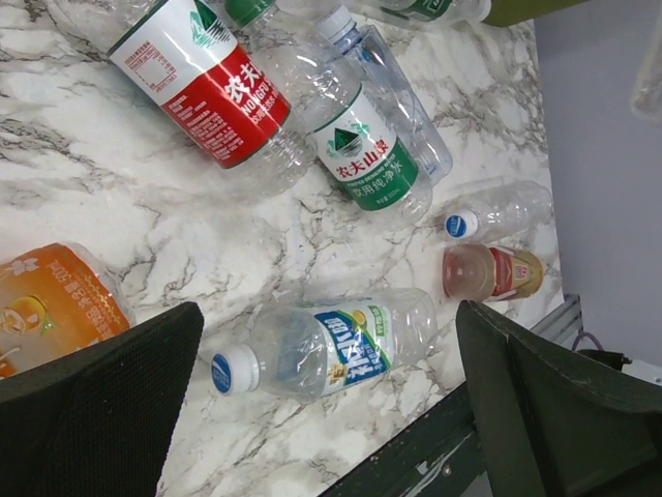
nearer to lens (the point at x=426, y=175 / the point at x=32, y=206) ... the point at x=32, y=206
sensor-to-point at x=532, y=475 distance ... 0.090 meters
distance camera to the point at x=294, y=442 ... 0.360 meters
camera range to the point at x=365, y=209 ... 0.403 meters
